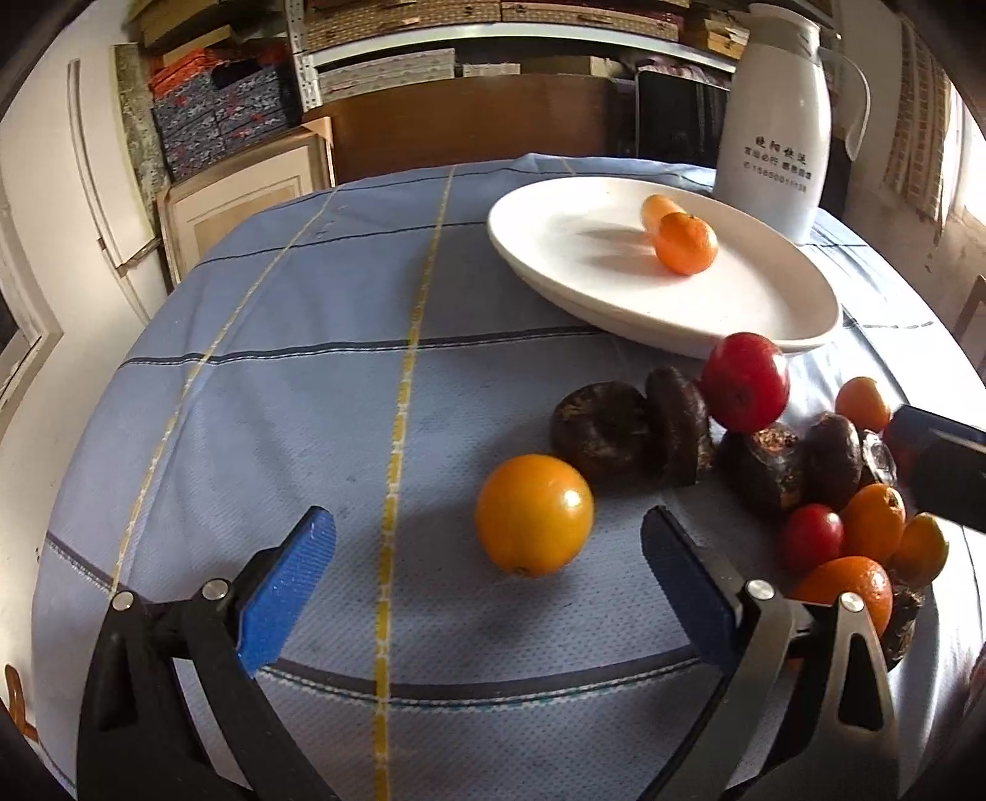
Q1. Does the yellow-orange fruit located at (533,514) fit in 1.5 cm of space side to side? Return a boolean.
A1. False

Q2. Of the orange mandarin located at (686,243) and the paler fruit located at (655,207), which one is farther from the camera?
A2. The paler fruit is further away.

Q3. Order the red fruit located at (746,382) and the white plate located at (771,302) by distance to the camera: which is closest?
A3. The nearer one is the red fruit.

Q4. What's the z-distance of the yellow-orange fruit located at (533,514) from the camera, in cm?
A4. Around 10.2 cm.

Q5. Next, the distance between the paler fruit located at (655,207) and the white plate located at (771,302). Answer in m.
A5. Close to 0.109 m.

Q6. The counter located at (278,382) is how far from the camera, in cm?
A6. 18.9 cm, roughly.

